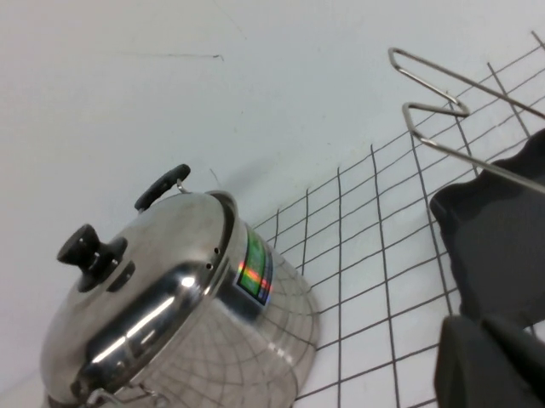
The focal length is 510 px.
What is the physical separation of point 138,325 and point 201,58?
0.30m

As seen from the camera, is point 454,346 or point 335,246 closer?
point 454,346

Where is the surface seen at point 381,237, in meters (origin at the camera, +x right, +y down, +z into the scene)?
(0.104, 0.021, 0.486)

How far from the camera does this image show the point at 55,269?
29.53 inches

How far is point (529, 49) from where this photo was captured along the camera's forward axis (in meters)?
0.50

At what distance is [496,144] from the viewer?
45.6 cm

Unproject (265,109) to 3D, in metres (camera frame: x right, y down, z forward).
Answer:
(-0.006, -0.120, 0.579)

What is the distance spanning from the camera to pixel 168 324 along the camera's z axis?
1.149 ft

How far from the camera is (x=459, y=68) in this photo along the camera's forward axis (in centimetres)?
53.3

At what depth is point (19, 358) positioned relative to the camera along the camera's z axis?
2.857 feet

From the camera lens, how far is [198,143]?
0.61 meters

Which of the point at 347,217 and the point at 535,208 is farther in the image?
the point at 347,217

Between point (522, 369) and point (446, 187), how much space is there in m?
0.35

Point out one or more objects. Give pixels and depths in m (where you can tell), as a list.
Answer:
- lid [154, 281]: 0.367 m
- rack [467, 157]

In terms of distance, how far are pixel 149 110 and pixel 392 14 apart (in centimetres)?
27.8

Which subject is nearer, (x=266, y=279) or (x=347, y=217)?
(x=266, y=279)

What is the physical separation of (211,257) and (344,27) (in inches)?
11.02

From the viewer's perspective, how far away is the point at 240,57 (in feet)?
1.76
